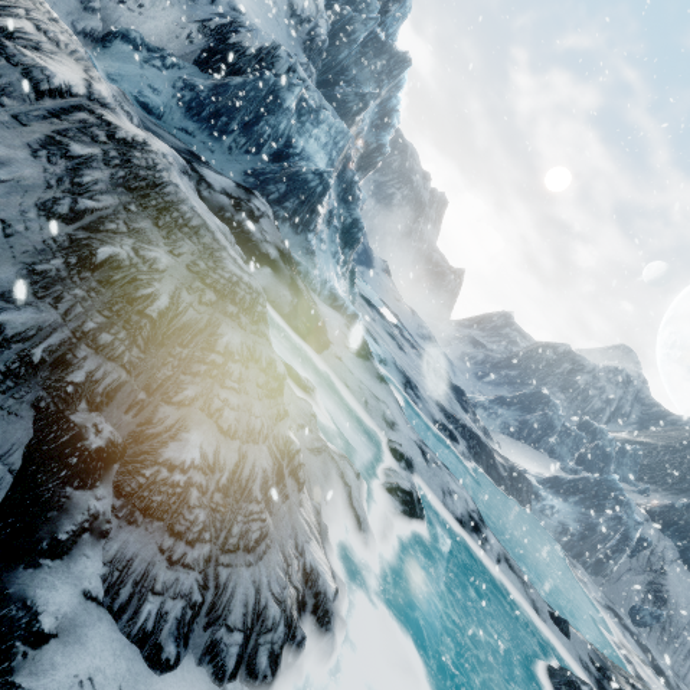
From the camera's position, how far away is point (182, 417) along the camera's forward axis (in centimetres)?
347

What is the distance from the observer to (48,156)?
3849mm

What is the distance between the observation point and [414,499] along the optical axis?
8678mm

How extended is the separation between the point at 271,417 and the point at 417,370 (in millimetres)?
24560

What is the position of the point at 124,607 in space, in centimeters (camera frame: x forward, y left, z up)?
(273, 119, -141)

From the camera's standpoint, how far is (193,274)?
3930mm

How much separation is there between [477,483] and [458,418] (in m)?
6.11

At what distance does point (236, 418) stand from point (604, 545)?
3441 cm

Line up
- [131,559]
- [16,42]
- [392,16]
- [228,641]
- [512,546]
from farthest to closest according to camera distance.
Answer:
[392,16], [512,546], [16,42], [228,641], [131,559]

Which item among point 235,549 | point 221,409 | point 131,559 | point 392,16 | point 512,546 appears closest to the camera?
point 131,559

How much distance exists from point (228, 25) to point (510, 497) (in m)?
25.2

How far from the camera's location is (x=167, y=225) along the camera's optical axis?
4.07 m

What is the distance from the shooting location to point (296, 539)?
4350mm

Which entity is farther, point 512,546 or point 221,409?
point 512,546

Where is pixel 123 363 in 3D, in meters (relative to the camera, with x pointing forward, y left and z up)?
(3.27, 1.49, -0.11)

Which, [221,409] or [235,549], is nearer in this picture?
[235,549]

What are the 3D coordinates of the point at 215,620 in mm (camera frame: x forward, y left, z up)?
(3178, 815, -1750)

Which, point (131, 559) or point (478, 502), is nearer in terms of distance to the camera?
point (131, 559)

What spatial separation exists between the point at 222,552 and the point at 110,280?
2076mm

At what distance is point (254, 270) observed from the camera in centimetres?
1071

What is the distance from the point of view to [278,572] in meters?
3.86

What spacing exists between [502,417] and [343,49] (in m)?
34.6

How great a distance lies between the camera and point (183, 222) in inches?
164
